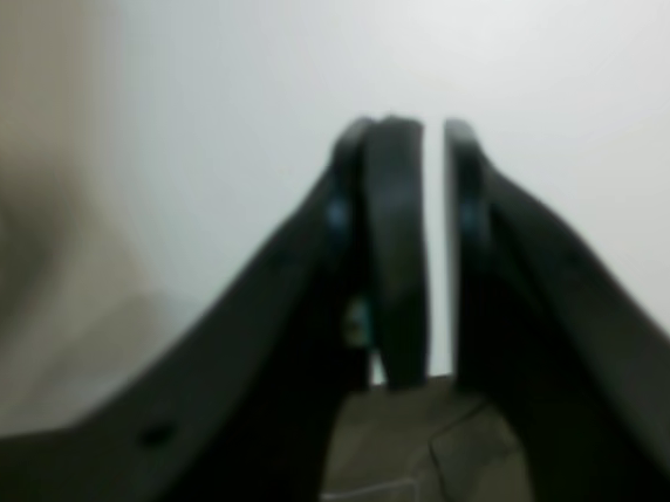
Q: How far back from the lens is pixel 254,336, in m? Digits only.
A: 0.075
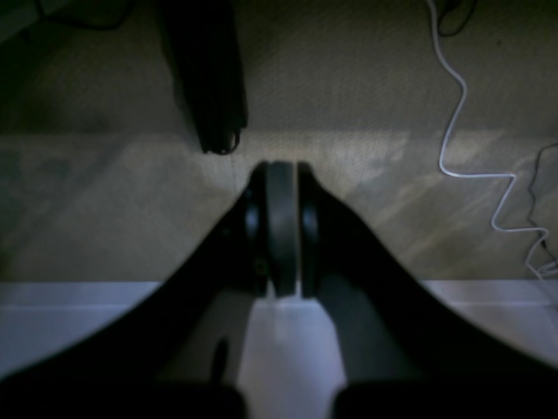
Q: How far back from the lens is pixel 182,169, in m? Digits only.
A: 0.615
